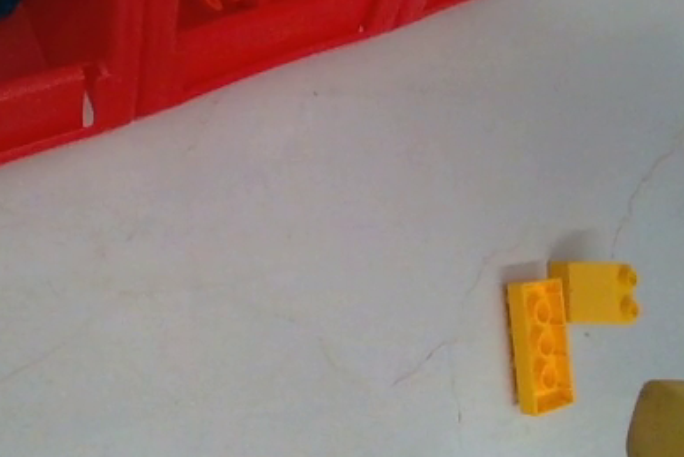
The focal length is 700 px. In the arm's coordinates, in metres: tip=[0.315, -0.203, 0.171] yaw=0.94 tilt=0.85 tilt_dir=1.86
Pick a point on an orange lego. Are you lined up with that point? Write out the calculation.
Orange lego: pixel (538, 320)
Going straight down, the gripper lands at: (4, 351)
Gap right in the picture ≈ 0.257 m
Gap up in the picture ≈ 0.002 m
Picture right, in the arm's axes = (cos(yaw), sin(yaw)) = (cos(0.94), sin(0.94)) = (0.590, 0.808)
Picture up, in the arm's axes = (-sin(yaw), cos(yaw)) = (-0.808, 0.590)
Move = gap right * picture right + gap up * picture up = 0.257 * (0.590, 0.808) + 0.002 * (-0.808, 0.590) = (0.150, 0.209) m
Target = tip + move = (0.315, -0.203) + (0.150, 0.209) = (0.465, 0.006) m
Length of the move = sqrt(0.150^2 + 0.209^2) = 0.257 m
Lined up (within 0.02 m)? 0.257 >= 0.02, so no
